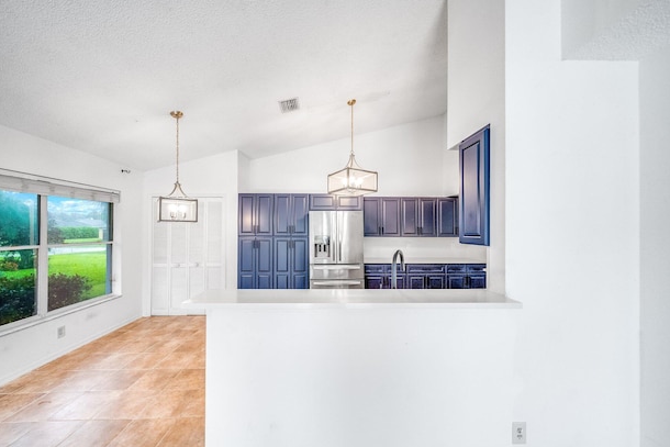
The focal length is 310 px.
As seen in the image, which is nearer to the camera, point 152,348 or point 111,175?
point 152,348

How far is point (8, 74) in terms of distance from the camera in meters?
2.04

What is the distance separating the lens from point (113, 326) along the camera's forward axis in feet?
13.8

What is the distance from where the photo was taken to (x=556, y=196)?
161 centimetres

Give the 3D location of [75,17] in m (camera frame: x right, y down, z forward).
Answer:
(-1.46, -1.16, 1.71)

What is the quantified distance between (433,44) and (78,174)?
4201 mm

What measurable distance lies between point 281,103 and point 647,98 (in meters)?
2.97

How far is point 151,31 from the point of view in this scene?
76.8 inches

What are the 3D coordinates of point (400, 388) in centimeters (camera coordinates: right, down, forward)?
(33, 84, 156)

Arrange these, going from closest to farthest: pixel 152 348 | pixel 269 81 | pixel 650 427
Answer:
pixel 650 427
pixel 269 81
pixel 152 348

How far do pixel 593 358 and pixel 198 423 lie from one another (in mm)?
2477

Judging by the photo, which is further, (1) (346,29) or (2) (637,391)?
(1) (346,29)

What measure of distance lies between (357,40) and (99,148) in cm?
327

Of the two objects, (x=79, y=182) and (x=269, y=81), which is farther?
(x=79, y=182)

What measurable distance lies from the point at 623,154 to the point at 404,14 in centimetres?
183

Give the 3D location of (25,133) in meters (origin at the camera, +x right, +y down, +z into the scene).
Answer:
(-2.99, -0.87, 2.92)

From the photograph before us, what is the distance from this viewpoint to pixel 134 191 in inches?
185

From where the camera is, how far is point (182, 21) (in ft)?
6.38

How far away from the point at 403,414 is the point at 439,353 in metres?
0.36

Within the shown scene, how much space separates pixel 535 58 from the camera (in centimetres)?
161

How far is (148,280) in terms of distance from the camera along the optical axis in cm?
487

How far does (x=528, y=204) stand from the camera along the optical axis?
63.1 inches

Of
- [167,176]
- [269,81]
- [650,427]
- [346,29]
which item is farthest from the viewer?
[167,176]
